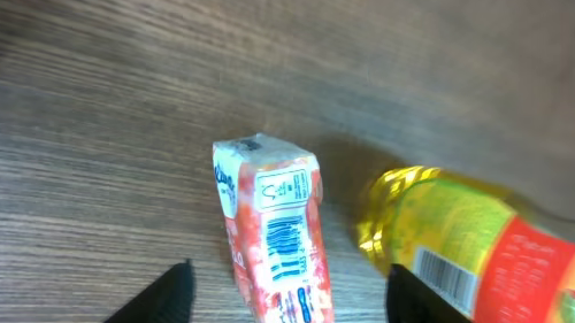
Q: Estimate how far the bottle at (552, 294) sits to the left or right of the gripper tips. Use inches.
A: About 3.1 inches to the right.
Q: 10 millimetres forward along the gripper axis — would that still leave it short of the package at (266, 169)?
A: yes
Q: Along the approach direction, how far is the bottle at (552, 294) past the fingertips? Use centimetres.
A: 1.1 centimetres in the pointing direction.
